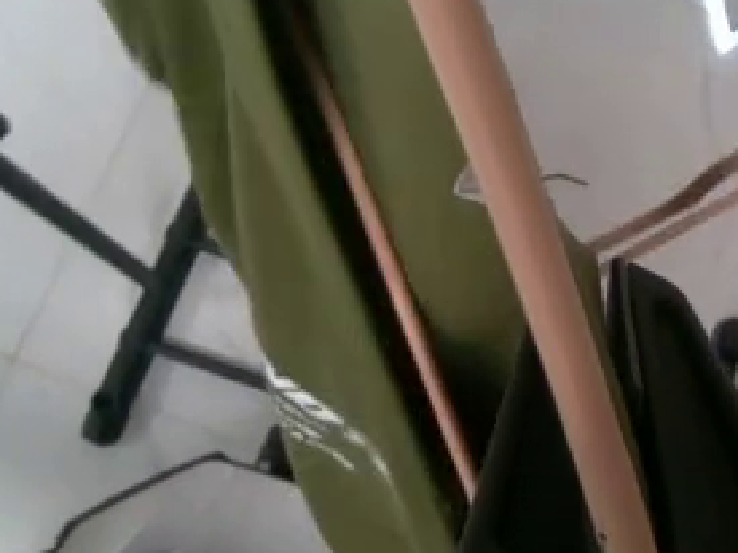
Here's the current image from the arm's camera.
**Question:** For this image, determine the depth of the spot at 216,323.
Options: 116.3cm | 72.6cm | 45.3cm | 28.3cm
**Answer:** 116.3cm

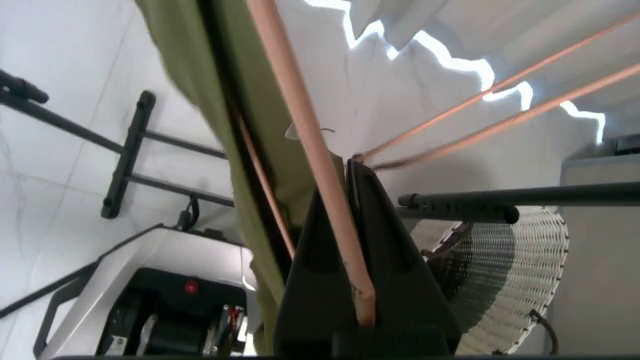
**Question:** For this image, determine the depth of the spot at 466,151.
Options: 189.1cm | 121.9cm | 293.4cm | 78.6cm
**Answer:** 121.9cm

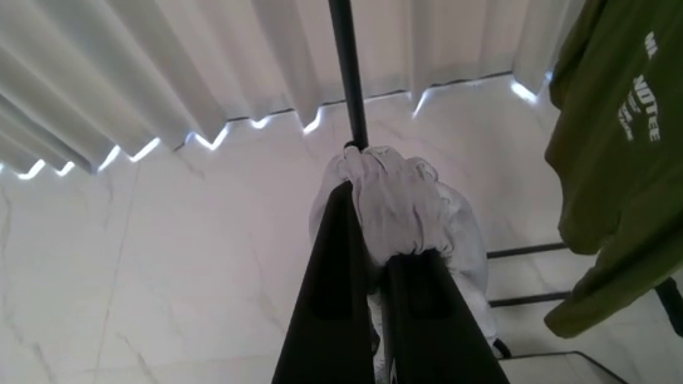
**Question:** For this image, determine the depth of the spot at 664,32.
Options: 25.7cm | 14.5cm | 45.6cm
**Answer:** 45.6cm

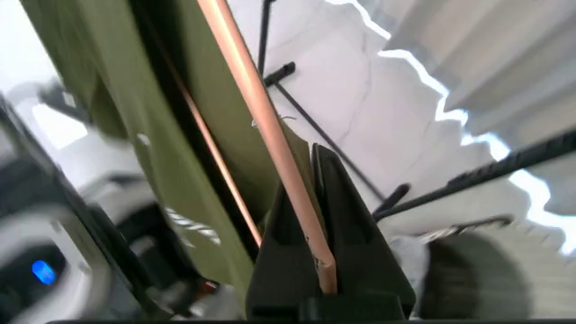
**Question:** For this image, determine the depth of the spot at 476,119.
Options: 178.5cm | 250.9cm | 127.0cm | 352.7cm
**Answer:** 127.0cm

